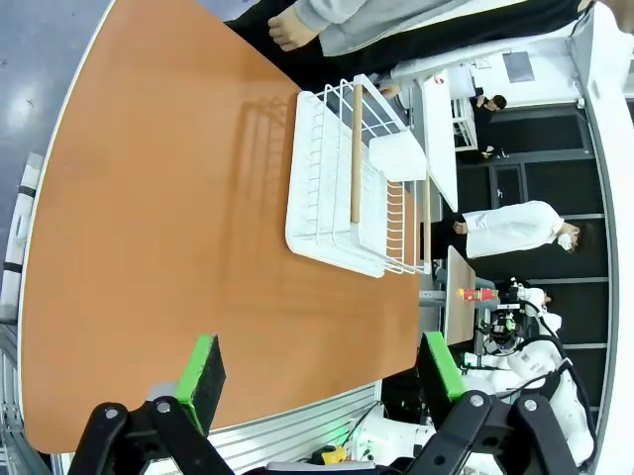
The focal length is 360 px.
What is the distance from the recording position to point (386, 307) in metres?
0.969

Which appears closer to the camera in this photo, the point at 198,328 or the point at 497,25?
the point at 198,328

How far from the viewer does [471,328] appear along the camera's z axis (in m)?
2.649

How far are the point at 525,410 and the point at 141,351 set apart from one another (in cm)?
37.6

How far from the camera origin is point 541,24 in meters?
0.536

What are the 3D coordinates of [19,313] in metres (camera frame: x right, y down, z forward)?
(-0.273, 0.065, 0.245)

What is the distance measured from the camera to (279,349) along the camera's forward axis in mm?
563

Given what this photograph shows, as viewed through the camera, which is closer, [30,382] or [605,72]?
[30,382]

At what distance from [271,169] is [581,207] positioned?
472.0 centimetres

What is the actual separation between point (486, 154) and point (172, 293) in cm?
477.9

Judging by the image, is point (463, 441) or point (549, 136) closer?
point (463, 441)

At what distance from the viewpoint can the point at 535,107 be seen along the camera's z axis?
13.471ft

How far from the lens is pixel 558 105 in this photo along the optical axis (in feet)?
12.837

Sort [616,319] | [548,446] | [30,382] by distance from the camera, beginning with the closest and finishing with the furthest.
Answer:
[548,446] → [30,382] → [616,319]

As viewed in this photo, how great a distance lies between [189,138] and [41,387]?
34.1cm

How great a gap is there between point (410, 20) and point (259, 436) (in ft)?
2.873

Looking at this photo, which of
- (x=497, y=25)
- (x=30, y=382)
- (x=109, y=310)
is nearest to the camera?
(x=30, y=382)

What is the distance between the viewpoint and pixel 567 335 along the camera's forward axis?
377.9 cm

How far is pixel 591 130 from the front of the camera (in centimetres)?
361.0

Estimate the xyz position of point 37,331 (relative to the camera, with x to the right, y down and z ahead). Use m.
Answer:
(-0.259, 0.082, 0.255)

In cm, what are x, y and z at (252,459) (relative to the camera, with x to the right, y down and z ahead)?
(-12.0, 40.4, 57.8)

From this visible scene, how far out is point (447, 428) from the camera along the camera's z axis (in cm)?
9.2

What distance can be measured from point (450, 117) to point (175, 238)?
172.8cm
